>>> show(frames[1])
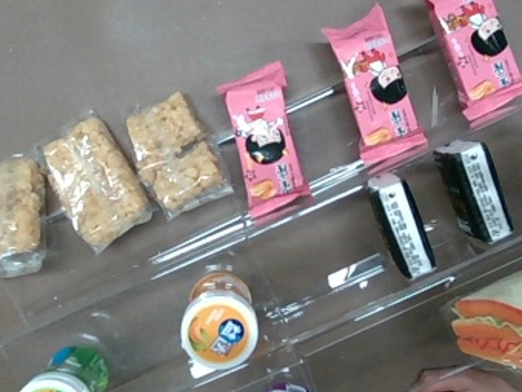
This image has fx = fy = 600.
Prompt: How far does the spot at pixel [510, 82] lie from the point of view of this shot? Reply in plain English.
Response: Close to 20.2 inches.

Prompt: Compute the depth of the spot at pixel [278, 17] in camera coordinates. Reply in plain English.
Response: It's about 22.2 inches away.

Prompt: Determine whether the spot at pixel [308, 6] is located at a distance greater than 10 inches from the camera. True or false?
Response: True

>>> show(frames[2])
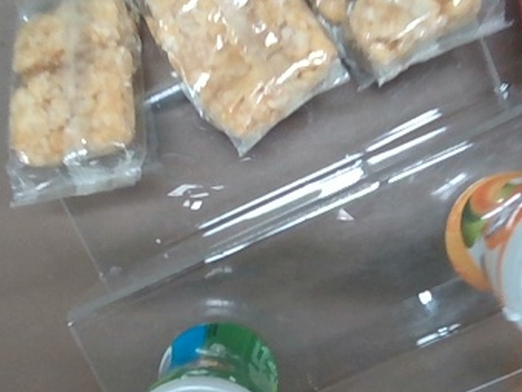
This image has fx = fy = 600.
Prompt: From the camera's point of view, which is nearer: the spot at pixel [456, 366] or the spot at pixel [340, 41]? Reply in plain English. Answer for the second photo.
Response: That's the spot at pixel [340, 41].

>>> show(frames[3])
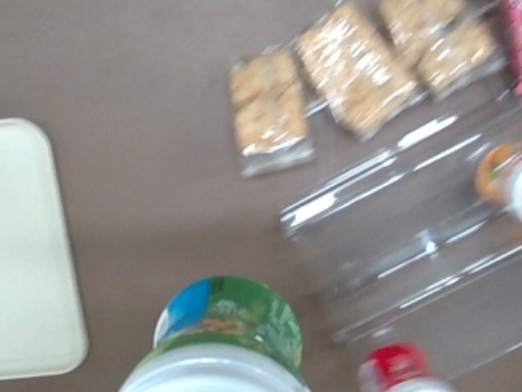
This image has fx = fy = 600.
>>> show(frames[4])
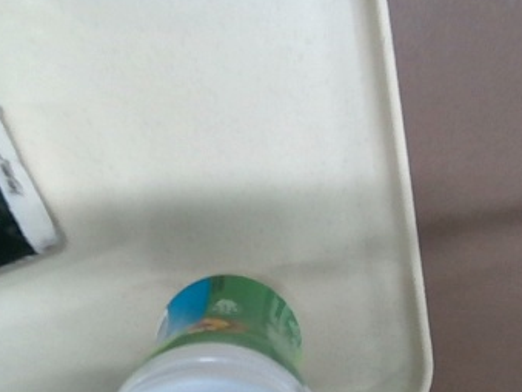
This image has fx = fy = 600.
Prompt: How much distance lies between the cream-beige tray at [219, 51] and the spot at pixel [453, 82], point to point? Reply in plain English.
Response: 3.2 inches

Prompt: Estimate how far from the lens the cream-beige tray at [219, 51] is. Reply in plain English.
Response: Roughly 8.3 inches from the viewpoint.

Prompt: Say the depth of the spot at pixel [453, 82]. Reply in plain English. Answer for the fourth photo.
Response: 8.2 inches, roughly.

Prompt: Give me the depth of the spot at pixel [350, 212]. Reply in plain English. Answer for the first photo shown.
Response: I'd estimate 22.9 inches.

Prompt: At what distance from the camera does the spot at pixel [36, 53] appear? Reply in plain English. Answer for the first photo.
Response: Depth: 22.1 inches.

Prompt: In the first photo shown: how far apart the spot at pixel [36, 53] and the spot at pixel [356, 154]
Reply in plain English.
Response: Close to 12.4 inches.

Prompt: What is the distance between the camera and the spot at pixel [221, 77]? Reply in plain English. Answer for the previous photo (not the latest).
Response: Close to 22.8 inches.

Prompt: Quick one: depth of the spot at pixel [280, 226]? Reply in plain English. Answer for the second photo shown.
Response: The spot at pixel [280, 226] sits about 13.3 inches away.

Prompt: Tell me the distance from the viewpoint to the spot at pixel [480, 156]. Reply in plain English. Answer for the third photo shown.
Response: Looks like 23.0 inches.

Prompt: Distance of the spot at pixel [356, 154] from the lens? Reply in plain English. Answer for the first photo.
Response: 22.6 inches.

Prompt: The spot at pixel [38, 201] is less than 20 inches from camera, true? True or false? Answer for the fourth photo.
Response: True

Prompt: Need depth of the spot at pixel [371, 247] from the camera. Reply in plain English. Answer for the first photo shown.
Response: Its depth is about 23.0 inches.

